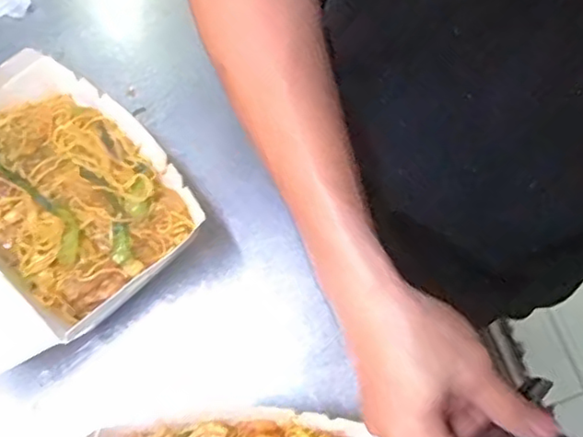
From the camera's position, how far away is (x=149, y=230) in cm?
45.4

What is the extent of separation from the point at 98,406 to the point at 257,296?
0.159m

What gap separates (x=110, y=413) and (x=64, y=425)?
3.8 centimetres

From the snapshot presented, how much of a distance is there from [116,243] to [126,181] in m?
0.052

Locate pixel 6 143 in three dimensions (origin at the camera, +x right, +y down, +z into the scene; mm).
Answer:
(-218, -56, 459)

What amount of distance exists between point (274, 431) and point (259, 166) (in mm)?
223

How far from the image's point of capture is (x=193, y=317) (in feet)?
1.668

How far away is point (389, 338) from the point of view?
334 millimetres

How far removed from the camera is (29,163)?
0.457 meters

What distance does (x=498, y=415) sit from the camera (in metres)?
0.333

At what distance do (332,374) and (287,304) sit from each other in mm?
66

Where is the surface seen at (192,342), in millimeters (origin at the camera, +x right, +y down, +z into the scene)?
(-84, 105, 512)

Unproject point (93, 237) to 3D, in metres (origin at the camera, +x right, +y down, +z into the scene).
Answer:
(-0.147, 0.015, 0.445)

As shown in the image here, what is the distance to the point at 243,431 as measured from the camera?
432mm

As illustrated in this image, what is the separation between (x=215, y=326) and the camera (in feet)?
1.665

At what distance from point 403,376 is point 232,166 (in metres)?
0.271

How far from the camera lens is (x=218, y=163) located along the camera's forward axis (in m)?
0.536

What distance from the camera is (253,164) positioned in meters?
0.538
